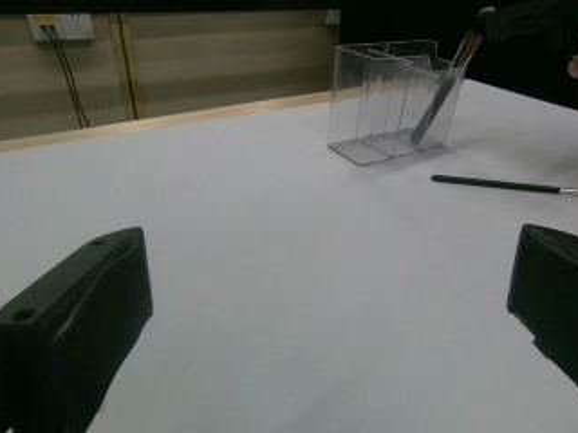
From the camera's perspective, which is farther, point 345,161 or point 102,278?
point 345,161

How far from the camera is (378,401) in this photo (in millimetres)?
178

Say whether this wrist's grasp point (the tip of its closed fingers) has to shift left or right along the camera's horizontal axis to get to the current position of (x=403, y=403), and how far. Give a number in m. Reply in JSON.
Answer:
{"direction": "right", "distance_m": 0.042}

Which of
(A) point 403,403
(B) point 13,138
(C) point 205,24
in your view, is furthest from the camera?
(C) point 205,24

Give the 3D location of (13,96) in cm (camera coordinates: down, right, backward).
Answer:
(-37.4, -85.6, -121.4)

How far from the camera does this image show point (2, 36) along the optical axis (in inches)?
44.61

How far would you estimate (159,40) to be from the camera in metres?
1.395

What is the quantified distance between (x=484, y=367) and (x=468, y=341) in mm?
16

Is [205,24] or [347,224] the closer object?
[347,224]

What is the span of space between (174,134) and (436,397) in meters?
0.353

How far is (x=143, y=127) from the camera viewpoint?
0.493 meters

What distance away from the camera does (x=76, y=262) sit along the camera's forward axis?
73 millimetres

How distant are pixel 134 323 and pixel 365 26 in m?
1.468

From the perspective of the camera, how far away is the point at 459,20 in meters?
1.075

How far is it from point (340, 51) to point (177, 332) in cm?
28.1

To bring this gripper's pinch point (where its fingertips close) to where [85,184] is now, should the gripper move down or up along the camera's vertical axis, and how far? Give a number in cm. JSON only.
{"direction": "up", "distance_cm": 3.4}

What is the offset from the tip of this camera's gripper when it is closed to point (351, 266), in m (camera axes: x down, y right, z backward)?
(0.025, 0.030, -0.143)

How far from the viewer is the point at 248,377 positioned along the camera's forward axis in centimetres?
18.5

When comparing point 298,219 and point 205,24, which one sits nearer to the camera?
point 298,219

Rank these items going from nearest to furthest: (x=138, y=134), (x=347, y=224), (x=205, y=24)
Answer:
(x=347, y=224)
(x=138, y=134)
(x=205, y=24)

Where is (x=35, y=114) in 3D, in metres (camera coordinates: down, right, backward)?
(-0.332, -0.824, -1.270)

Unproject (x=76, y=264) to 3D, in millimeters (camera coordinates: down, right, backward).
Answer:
(9, -40, -73)

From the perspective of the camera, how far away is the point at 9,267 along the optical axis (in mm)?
239

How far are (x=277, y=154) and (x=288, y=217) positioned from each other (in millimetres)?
113

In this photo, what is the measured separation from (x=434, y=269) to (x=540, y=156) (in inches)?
10.36

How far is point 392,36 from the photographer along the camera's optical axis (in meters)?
1.281

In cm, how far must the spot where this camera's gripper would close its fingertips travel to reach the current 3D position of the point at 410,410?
11.0
